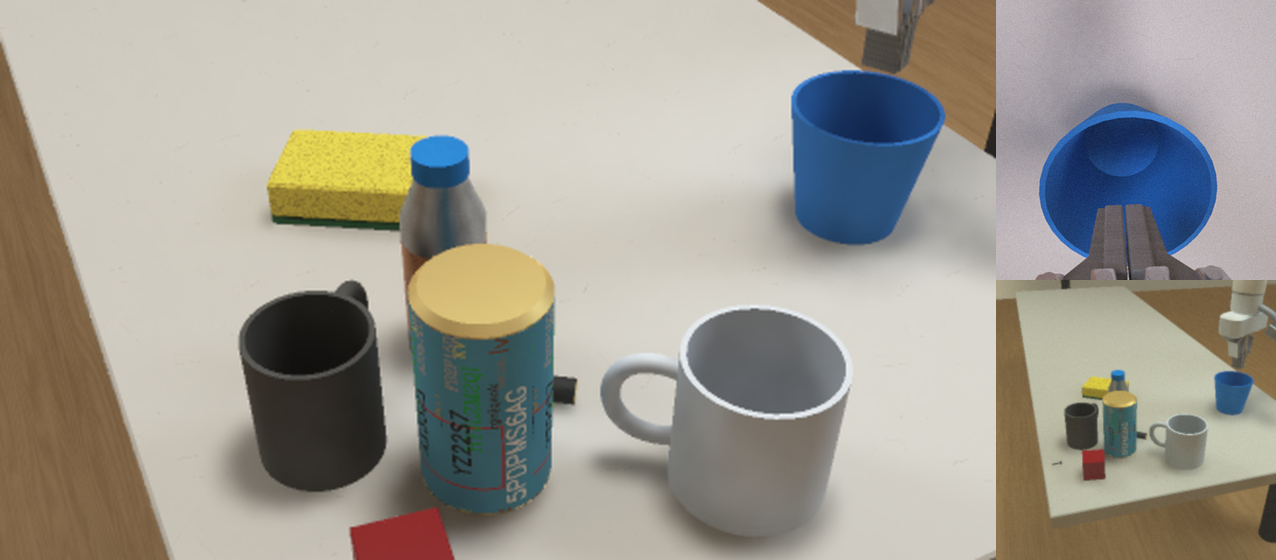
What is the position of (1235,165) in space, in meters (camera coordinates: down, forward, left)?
(0.021, 0.229, -0.083)

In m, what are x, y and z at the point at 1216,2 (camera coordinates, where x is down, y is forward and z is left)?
(-0.093, 0.184, -0.054)

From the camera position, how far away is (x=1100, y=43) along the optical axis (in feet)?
0.607

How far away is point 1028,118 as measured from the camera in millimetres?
198

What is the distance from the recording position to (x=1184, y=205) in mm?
163

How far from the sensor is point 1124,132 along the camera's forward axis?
0.205 m

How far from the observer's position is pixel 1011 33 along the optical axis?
0.177m

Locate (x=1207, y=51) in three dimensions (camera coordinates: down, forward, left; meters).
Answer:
(-0.064, 0.194, -0.051)

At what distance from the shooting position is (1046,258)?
9.68 inches

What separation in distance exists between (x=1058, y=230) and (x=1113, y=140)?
0.086 meters

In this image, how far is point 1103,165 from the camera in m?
0.214

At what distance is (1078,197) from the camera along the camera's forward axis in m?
0.171

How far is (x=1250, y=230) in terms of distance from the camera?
0.833ft
